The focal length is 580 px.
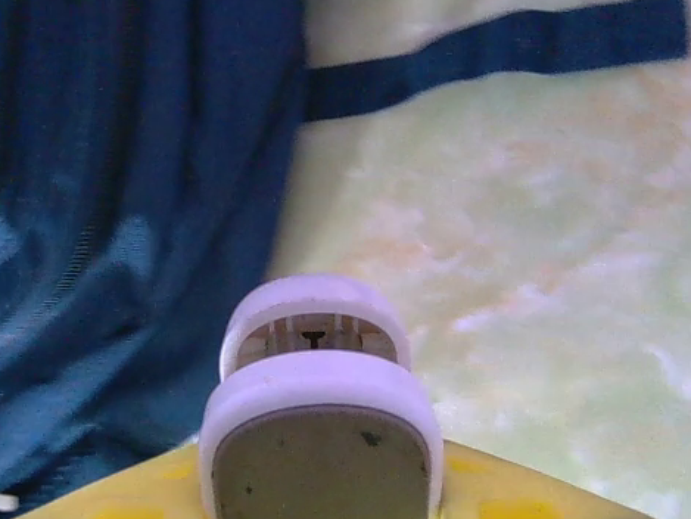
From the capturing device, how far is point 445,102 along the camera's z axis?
23.1 cm

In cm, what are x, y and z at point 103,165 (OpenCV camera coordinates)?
(-7.5, -2.9, 17.3)

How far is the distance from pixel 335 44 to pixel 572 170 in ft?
0.370

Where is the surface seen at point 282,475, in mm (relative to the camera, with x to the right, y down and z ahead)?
(-7, 25, 67)

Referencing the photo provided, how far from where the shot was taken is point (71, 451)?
214 millimetres

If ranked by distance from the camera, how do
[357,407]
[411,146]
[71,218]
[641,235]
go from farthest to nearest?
[411,146], [641,235], [71,218], [357,407]

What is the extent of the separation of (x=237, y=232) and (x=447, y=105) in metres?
0.097

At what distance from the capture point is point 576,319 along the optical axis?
8.21 inches

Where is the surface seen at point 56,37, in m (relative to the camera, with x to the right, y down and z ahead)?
(-0.091, -0.070, 0.172)

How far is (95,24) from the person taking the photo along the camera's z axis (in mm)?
173

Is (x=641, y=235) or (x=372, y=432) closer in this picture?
(x=372, y=432)

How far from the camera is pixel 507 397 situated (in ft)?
0.703

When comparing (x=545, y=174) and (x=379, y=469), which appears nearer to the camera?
(x=379, y=469)

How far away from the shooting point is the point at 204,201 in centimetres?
19.3

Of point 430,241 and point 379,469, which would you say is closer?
point 379,469

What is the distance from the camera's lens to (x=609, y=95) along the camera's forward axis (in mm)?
210

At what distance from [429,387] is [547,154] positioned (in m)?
0.098

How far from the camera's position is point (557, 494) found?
0.244ft

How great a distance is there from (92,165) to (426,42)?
14.2 cm

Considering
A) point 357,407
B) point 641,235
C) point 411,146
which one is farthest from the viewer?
point 411,146

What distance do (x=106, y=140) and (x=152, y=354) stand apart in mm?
78

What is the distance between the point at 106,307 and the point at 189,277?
0.029 metres

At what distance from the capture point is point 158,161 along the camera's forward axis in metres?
0.182
